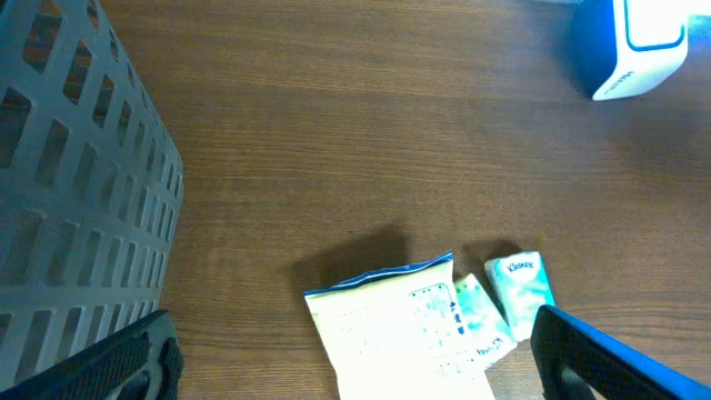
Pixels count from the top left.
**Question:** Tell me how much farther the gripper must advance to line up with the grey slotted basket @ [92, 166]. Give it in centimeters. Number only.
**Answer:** 10.5

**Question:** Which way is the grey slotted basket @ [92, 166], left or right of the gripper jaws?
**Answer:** left

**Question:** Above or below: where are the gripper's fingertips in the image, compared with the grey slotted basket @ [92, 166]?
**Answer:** below

